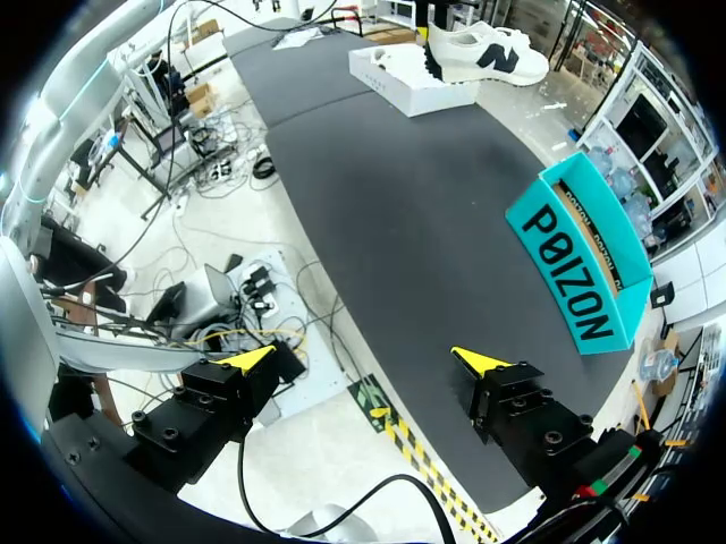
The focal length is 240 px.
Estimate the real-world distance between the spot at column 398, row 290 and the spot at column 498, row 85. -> That's roughly 301.5 centimeters.
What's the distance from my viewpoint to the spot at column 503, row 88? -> The depth is 185.3 centimeters.
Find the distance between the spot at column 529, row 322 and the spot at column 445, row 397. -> Estimated: 23.3 centimeters.
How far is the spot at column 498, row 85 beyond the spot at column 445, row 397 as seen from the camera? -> Roughly 150.5 centimeters farther from the camera.
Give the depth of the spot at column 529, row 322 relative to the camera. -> The spot at column 529, row 322 sits about 40.7 centimeters away.
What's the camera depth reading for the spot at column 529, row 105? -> The spot at column 529, row 105 sits about 176.6 centimeters away.
